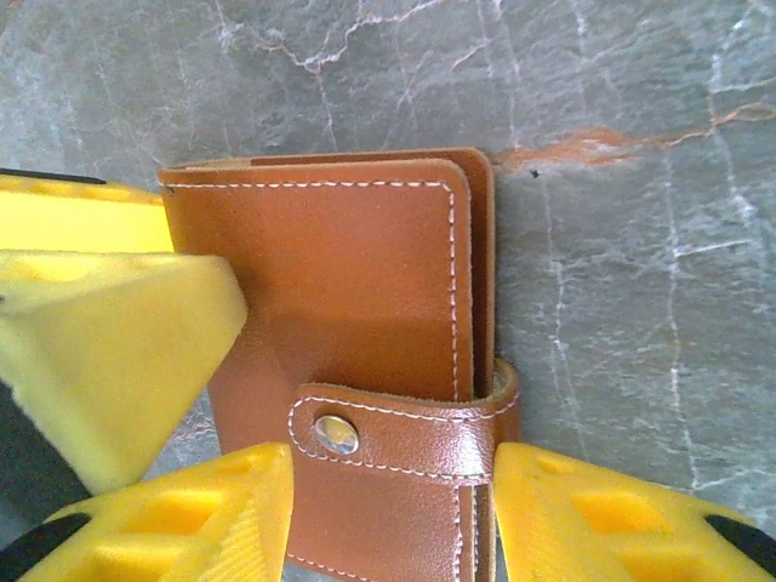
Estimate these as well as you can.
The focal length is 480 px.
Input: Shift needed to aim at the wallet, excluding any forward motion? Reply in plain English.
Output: I'd say 0.6 cm left and 1.9 cm up.
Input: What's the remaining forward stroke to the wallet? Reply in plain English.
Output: That'd be 0.8 cm.
